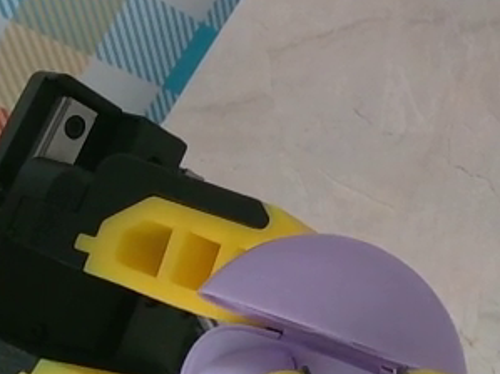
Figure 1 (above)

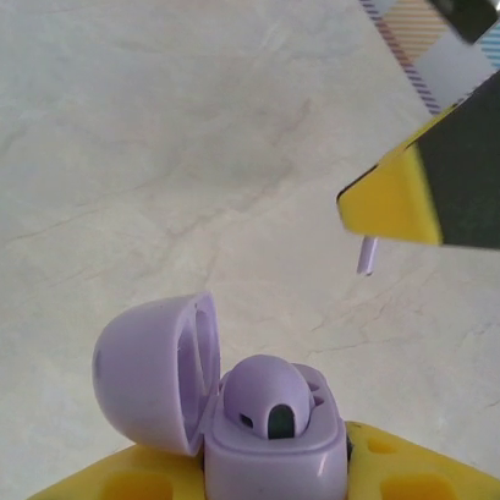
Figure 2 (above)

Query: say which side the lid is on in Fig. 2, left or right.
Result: left
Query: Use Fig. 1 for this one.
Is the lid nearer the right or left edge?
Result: right
